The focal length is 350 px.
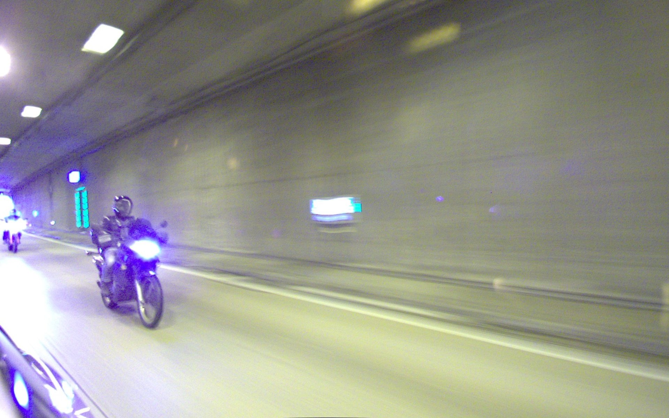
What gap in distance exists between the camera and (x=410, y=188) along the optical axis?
6.43 metres

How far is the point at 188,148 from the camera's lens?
11.8 metres

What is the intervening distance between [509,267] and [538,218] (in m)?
0.84

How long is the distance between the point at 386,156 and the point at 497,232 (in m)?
2.43

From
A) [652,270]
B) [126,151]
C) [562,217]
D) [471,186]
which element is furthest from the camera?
[126,151]

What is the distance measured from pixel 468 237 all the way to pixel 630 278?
208 cm

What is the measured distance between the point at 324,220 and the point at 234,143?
3.99 m

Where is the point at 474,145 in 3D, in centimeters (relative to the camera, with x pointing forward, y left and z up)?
(560, -234, 97)

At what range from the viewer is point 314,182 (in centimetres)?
801

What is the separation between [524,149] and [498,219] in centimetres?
109

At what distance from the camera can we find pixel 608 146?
4.51 meters

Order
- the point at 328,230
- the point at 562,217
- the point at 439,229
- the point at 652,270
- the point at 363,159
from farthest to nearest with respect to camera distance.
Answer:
the point at 328,230
the point at 363,159
the point at 439,229
the point at 562,217
the point at 652,270

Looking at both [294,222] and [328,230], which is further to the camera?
[294,222]

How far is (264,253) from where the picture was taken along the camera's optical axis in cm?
934

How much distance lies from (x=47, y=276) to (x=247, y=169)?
5.33 meters

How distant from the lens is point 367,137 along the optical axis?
22.9 ft

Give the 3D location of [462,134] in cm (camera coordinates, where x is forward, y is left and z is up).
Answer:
(577, -222, 118)

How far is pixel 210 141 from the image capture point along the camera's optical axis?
10.9 metres

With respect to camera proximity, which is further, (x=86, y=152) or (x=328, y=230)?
(x=86, y=152)

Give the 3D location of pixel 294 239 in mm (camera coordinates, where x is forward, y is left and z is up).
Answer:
(8554, 862, -757)

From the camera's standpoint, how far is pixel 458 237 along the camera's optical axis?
19.3ft

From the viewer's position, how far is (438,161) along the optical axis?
6.04m

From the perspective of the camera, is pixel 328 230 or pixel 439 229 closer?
pixel 439 229
